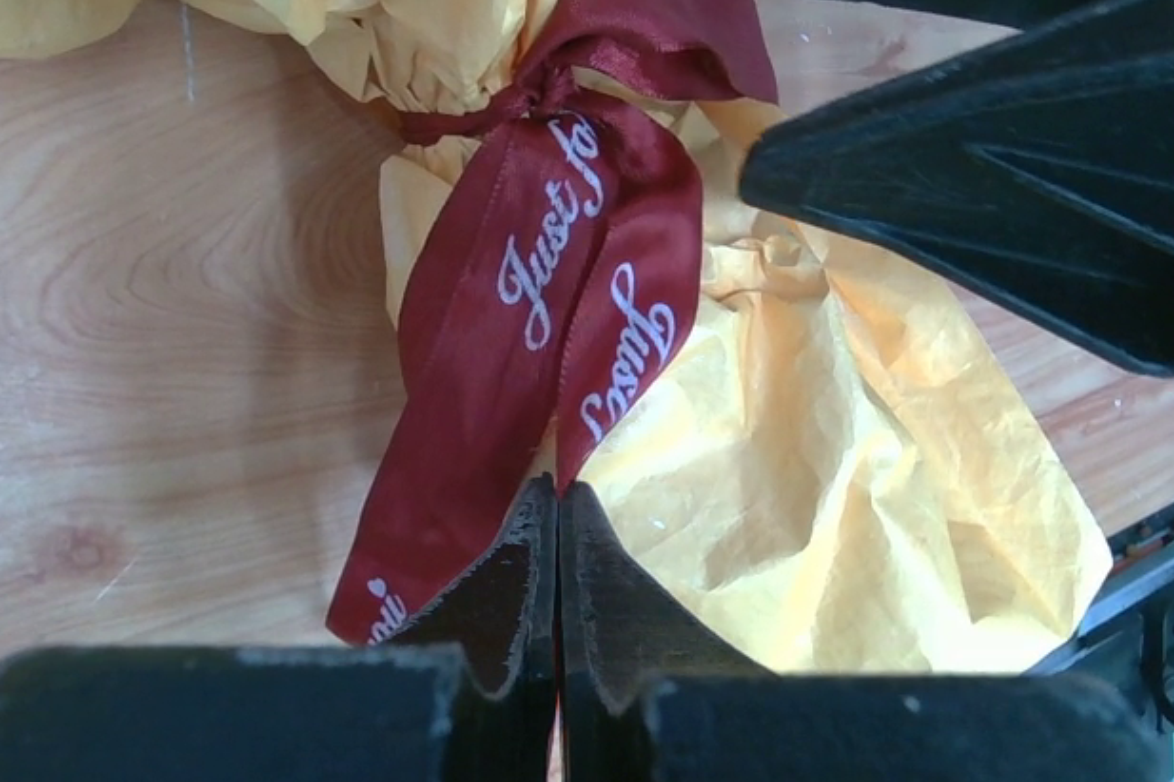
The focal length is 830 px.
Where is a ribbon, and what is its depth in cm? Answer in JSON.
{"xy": [548, 307], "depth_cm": 14.2}
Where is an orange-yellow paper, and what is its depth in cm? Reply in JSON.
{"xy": [828, 478], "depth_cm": 15.4}
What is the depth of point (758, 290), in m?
0.16
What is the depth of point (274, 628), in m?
0.19
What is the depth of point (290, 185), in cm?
17.7
